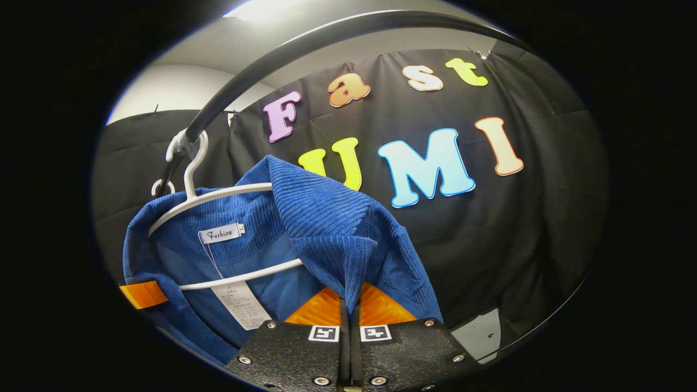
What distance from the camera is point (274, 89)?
2.458m

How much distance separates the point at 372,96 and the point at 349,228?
916 millimetres

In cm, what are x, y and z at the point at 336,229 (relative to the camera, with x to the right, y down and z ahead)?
(-0.9, 2.4, 12.6)

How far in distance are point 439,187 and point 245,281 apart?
0.757m

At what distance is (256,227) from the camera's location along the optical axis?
16.2 cm

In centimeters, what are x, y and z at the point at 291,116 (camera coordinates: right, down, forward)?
(-35.2, -57.0, 90.1)

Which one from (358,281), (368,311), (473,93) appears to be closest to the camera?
(368,311)

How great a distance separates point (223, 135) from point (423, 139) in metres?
1.355

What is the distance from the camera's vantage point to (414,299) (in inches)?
5.04

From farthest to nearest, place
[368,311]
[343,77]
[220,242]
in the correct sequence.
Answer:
1. [343,77]
2. [220,242]
3. [368,311]

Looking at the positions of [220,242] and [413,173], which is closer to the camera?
[220,242]

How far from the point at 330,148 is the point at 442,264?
84.2 centimetres

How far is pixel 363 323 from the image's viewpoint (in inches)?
3.09

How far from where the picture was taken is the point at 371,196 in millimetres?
798

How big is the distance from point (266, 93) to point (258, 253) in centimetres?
326.6

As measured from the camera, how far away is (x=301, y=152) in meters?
0.912

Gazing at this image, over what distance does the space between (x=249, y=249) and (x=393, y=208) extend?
0.670m

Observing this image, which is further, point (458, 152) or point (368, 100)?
point (368, 100)

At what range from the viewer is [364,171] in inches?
31.92

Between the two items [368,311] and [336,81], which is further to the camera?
[336,81]

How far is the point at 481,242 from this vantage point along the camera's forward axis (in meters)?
0.622

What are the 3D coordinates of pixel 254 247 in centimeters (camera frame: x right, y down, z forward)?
(-10.3, 5.8, 16.2)

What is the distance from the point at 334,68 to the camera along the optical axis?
80.2cm
